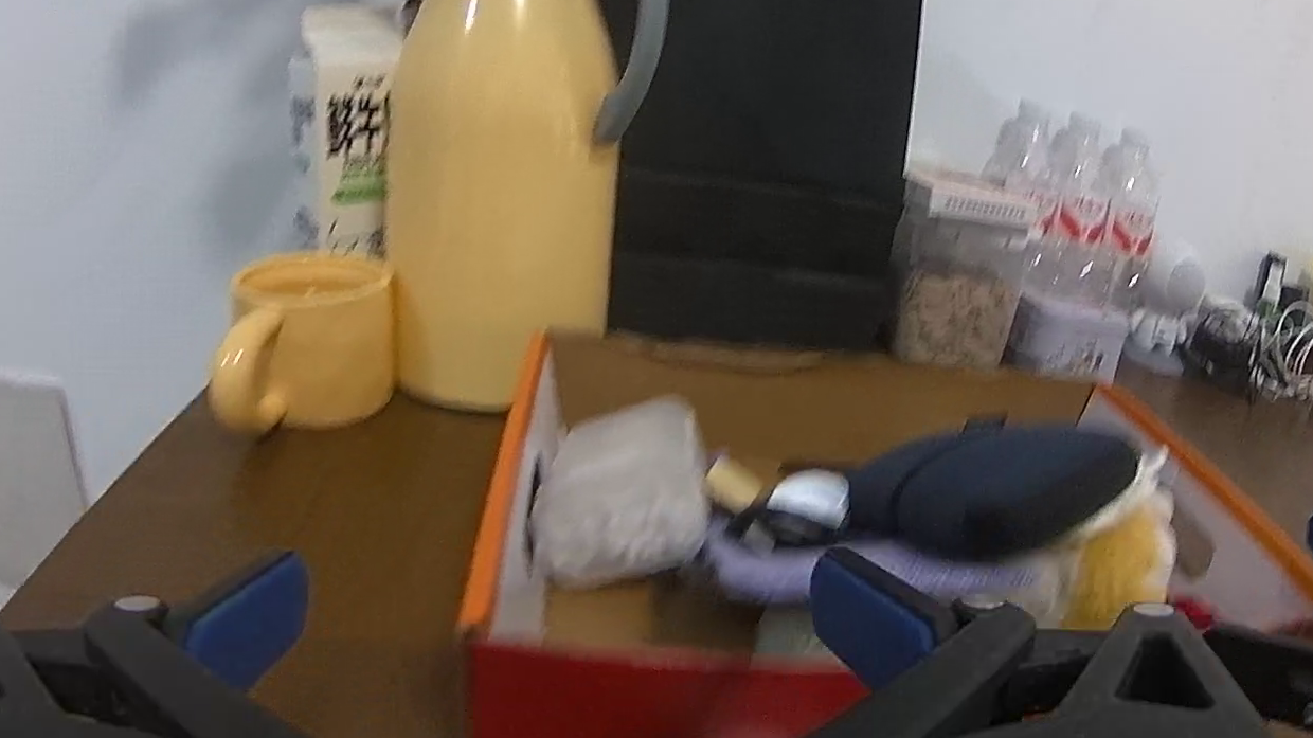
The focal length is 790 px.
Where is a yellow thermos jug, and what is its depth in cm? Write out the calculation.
Position in the image: (504, 163)
Edge pixels: (390, 118), (618, 163)
Size in pixels = √((618 - 390)² + (163 - 118)²) = 232 px
Real size ≈ 13.2 cm
Depth = focal length · real size / size in pixels = 790 · 13.2 / 232 = 44.9 cm
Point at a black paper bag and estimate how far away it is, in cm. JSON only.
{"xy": [769, 121], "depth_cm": 54.2}
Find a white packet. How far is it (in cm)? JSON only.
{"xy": [626, 502], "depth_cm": 29.6}
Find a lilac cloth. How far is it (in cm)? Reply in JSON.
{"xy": [769, 565], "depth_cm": 22.3}
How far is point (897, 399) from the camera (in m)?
0.394
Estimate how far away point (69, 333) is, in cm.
75.5
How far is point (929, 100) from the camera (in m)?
0.627
